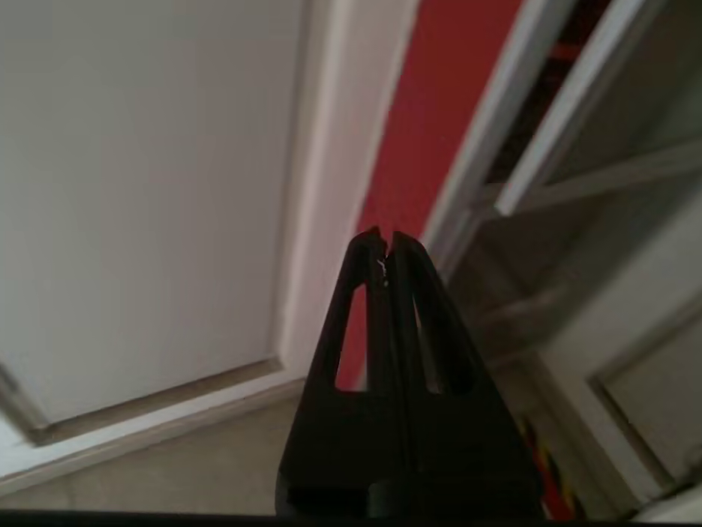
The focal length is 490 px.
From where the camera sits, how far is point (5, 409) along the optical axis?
87.2cm

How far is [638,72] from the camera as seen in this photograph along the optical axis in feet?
1.82

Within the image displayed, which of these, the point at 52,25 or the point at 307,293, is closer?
the point at 52,25

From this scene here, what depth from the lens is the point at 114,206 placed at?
0.65m

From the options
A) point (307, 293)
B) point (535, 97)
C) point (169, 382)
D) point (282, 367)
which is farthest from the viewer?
point (282, 367)

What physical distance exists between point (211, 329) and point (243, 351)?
0.15m

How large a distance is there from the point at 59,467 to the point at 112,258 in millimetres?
685

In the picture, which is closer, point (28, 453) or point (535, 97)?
point (535, 97)

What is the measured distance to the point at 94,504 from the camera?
1.13 m

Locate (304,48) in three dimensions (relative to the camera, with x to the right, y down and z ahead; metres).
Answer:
(-0.057, -0.262, 0.592)

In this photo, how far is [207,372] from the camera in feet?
3.76

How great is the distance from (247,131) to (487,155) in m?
0.31

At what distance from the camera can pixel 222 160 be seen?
2.196 ft

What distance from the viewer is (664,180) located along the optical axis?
33.53 inches

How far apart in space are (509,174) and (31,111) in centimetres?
54.5

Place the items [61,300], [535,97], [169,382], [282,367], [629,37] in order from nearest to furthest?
[629,37], [535,97], [61,300], [169,382], [282,367]

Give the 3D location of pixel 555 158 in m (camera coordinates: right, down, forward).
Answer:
(0.222, -0.116, 0.536)

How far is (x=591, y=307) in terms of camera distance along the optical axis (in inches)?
50.62

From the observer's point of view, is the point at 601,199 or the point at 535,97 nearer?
the point at 535,97

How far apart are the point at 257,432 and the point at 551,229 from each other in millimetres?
920

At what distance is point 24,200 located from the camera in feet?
1.91

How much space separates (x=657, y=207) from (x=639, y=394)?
21.86 inches

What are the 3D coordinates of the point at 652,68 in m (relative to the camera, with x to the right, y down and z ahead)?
(0.345, -0.223, 0.563)
